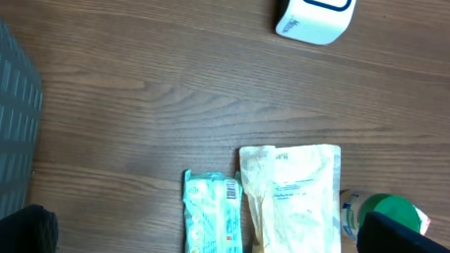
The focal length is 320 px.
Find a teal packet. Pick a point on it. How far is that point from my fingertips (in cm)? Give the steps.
Where the fingertips would meet: pixel (202, 225), depth ≈ 9.5 cm
Teal packet: pixel (214, 190), depth ≈ 40.3 cm
Forward = object depth - fingertip depth = 40.3 - 9.5 = 30.8 cm
Right of the fingertips ≈ 1.2 cm
Down from the fingertips ≈ 6.5 cm
Distance = √(forward² + right² + down²) = √(30.8² + 1.2² + 6.5²) = 31.5 cm
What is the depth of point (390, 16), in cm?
51.2
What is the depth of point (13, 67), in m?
0.262
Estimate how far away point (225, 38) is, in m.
0.460
